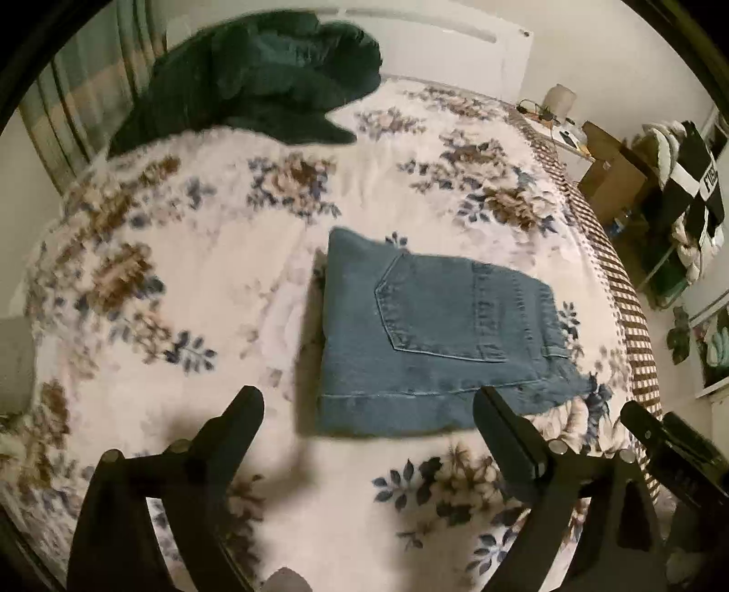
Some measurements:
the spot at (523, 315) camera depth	29.3 centimetres.
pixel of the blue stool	Blue stool not found.
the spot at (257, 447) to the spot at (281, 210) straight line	36.7 centimetres.
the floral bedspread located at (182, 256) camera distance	37.6 centimetres.
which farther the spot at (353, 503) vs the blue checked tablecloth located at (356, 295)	Not in view.
